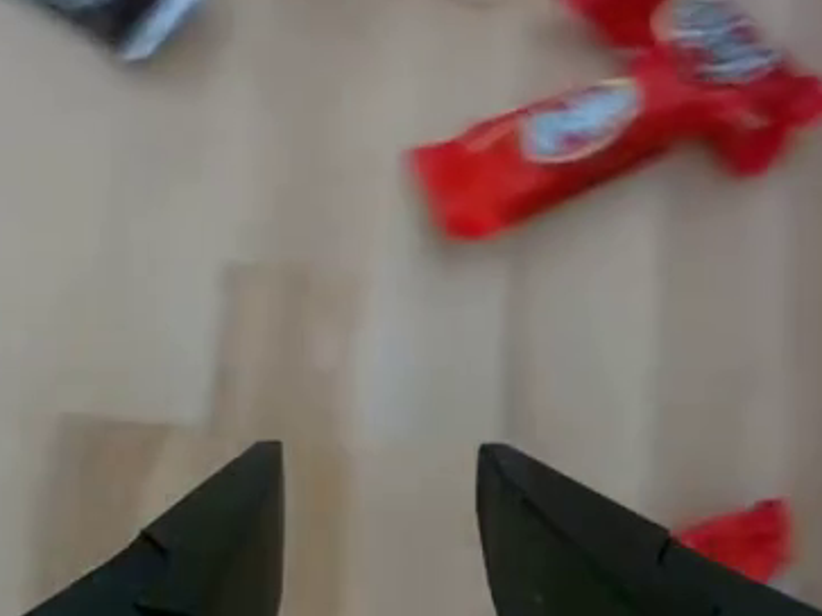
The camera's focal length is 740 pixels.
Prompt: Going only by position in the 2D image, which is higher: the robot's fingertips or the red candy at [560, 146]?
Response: The red candy at [560, 146] is higher in the 2D image.

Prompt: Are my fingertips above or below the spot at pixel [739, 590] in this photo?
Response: In the photo, the fingertips are above the spot at pixel [739, 590].

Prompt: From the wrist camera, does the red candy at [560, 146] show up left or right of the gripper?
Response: The answer is right.

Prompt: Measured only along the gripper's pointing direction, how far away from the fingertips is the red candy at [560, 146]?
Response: That'd be 116 millimeters.

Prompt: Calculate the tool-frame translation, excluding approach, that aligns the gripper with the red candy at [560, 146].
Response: Move 58 millimeters right and 38 millimeters up.

